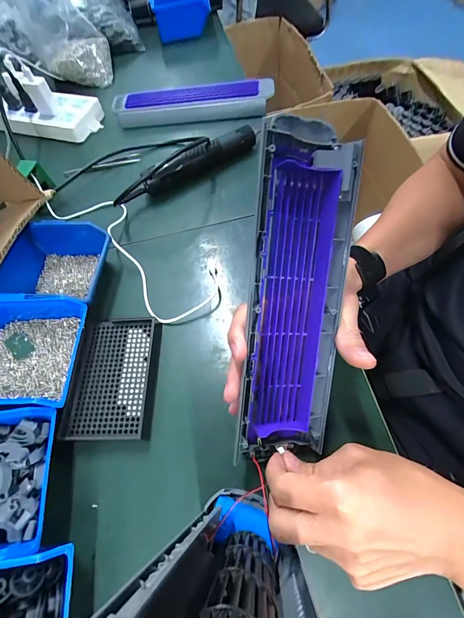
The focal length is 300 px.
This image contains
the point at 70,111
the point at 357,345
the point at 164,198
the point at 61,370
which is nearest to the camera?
the point at 357,345

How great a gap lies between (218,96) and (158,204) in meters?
0.267

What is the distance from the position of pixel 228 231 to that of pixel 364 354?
280 millimetres

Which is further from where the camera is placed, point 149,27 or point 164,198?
point 149,27

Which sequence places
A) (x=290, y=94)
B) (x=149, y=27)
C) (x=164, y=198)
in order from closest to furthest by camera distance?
(x=164, y=198), (x=149, y=27), (x=290, y=94)

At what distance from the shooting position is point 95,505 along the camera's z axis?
295 mm

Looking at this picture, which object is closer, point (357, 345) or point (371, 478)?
point (371, 478)

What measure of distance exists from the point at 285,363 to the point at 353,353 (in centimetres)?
6.2

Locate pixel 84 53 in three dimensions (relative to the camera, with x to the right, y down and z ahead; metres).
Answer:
(-0.301, -0.522, 0.610)

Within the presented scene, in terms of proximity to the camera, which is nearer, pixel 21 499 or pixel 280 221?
pixel 280 221

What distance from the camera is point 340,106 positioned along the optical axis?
92.8 cm

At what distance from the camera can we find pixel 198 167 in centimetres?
49.1

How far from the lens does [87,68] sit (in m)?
0.624

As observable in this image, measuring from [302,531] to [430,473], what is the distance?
0.336ft

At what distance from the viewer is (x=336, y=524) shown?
0.197 m

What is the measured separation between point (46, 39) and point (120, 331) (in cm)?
66.0

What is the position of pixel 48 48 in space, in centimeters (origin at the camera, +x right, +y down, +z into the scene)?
(-37.5, -53.3, 61.0)

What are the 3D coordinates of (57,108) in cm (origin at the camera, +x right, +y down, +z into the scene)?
(-33.4, -38.3, 57.2)

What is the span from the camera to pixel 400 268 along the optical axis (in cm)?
37.4

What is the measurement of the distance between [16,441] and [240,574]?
0.261 meters

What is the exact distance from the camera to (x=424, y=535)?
0.193 m

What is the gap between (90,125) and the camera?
0.573m

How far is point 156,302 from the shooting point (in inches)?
15.37
